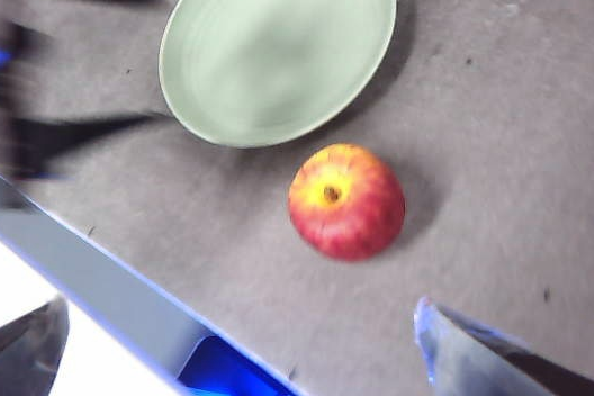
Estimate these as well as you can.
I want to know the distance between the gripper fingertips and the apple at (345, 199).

17.8 centimetres

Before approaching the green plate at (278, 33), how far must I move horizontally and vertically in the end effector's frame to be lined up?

Right 2.8 centimetres, then up 6.0 centimetres

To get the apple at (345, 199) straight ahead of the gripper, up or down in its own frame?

Down

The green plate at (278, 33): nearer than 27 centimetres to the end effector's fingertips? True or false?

False

